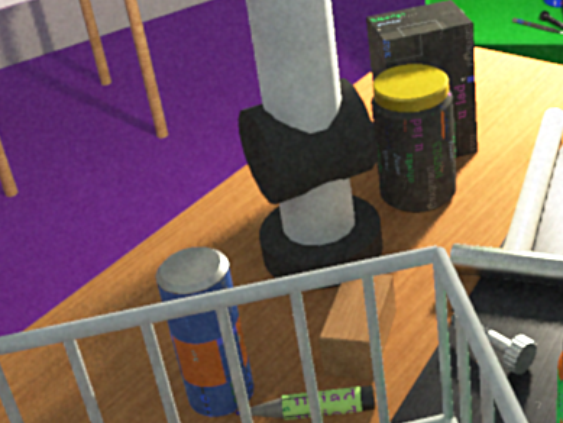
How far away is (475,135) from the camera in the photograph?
1.032 metres

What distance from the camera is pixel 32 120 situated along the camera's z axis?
261.4cm

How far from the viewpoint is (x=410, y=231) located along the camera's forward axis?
94.9 cm

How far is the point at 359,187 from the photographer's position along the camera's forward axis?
3.357ft

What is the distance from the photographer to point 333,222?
883mm

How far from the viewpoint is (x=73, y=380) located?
2.782 feet

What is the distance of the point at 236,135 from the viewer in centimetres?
240.7

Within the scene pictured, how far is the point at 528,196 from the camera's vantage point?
3.018 ft
